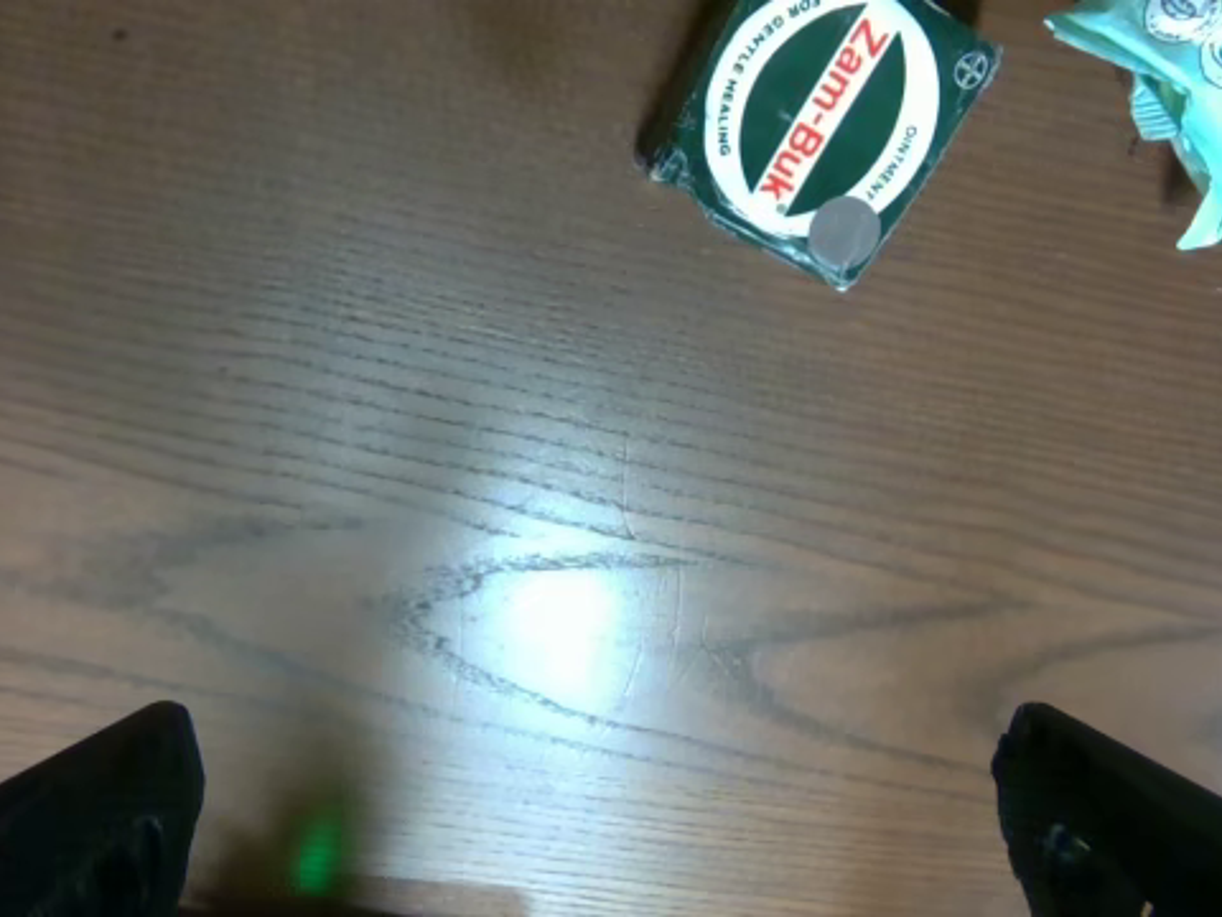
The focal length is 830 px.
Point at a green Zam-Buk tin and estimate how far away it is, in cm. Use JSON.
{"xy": [808, 128], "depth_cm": 19.1}
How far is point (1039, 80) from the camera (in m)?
0.211
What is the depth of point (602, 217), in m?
0.224
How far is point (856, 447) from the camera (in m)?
0.255
